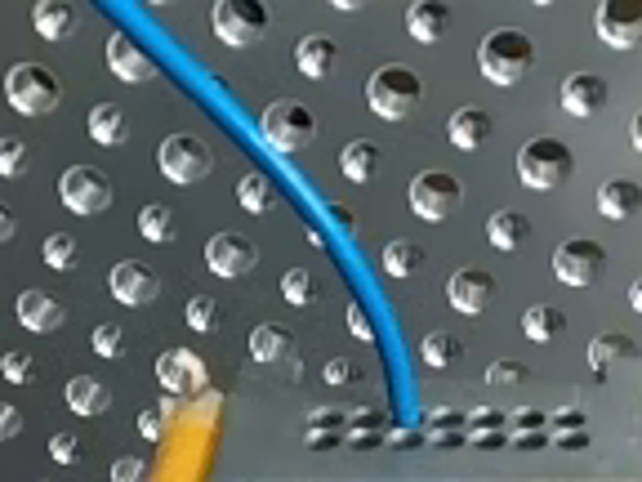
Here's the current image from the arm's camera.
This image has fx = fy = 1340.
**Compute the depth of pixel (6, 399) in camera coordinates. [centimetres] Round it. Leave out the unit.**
27

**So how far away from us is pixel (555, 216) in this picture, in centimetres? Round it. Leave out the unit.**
23

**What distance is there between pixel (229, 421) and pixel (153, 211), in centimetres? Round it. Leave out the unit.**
12

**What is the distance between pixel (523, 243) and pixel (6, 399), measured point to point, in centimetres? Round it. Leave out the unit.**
11

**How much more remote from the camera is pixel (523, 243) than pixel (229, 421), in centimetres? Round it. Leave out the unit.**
10

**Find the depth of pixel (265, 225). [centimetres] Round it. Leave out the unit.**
24

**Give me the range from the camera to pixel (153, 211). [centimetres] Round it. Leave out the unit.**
25

